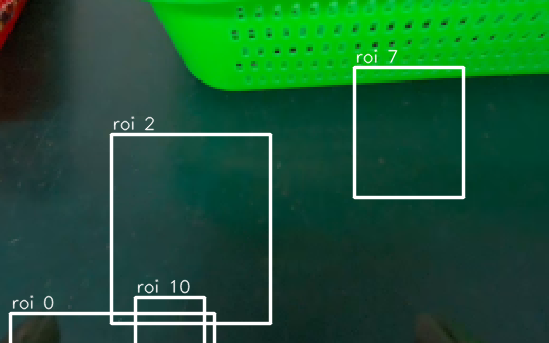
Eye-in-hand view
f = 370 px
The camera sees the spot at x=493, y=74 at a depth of 214 mm.
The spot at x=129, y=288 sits 161 mm from the camera.
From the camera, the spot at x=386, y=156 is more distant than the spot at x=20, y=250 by 36 mm.
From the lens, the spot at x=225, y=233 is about 176 mm away.
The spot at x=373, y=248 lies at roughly 178 mm from the camera.
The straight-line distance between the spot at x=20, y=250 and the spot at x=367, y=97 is 196 mm.
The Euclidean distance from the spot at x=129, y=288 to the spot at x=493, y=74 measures 212 mm.
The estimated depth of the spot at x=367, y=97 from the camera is 219 mm.
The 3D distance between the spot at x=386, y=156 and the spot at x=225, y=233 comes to 91 mm.
